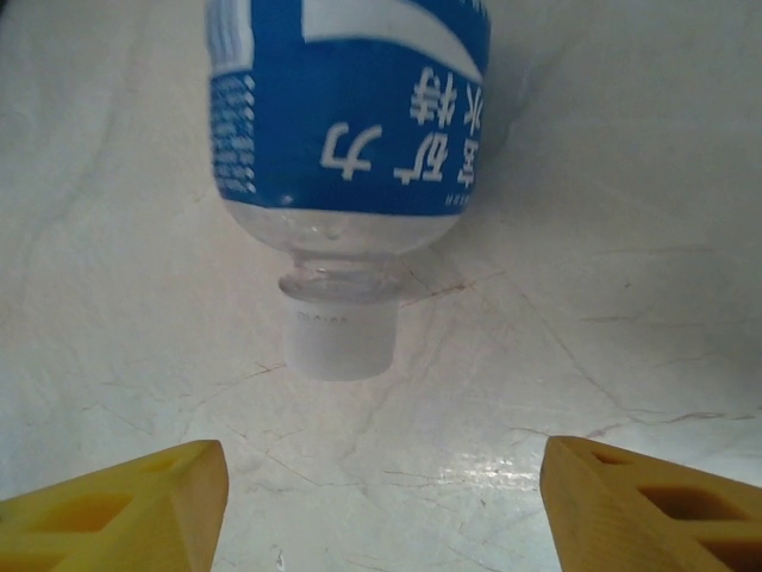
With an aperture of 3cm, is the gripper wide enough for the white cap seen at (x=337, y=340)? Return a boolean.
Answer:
true
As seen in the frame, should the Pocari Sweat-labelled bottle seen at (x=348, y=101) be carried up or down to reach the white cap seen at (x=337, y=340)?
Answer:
down
